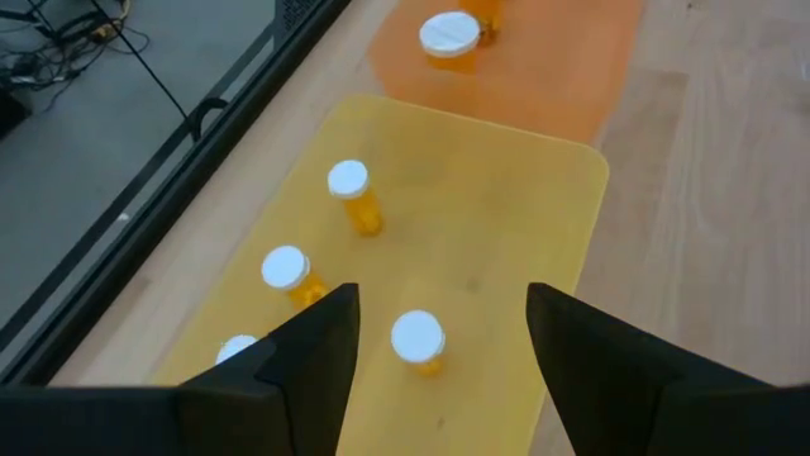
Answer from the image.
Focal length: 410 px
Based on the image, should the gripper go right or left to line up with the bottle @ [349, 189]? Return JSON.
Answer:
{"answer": "left"}
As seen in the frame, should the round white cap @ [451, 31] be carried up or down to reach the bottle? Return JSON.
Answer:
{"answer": "down"}
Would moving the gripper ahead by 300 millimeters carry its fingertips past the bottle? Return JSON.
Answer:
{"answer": true}
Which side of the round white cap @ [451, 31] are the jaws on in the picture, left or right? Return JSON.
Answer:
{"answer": "left"}
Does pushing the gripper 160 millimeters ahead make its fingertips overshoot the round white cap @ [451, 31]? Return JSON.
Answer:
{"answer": false}
